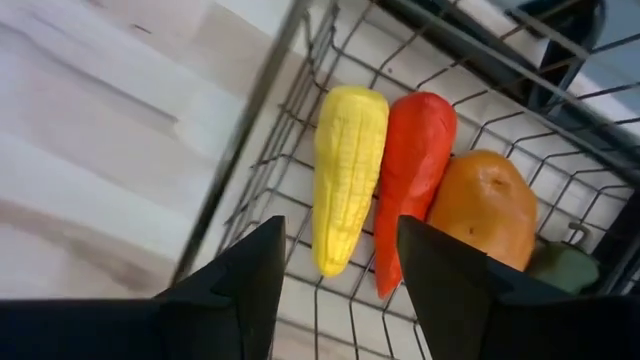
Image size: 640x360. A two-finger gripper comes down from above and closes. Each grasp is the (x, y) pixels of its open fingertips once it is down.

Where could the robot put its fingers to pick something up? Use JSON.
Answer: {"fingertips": [[293, 176], [380, 188]]}

